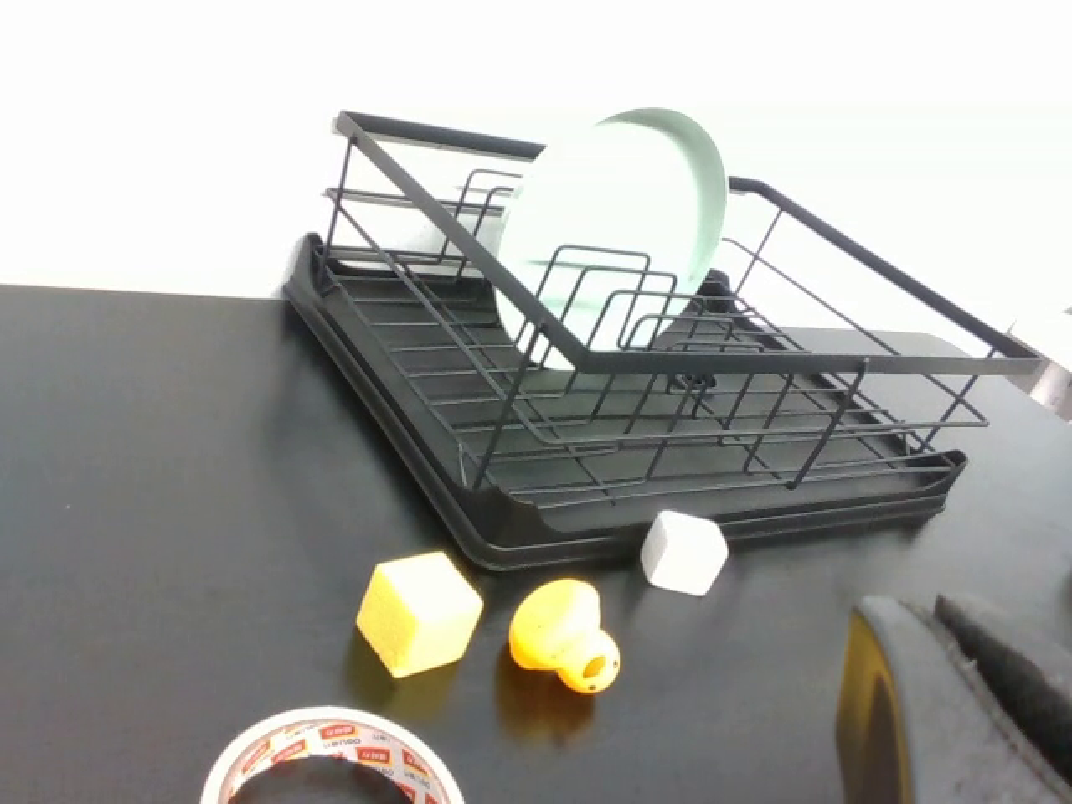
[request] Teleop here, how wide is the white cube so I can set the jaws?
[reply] Somewhere near 4.5 cm.
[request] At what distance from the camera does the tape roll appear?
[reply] I'd say 38.3 cm.
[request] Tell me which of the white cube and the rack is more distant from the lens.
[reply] The rack, by depth.
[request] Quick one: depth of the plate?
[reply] Somewhere near 74.6 cm.
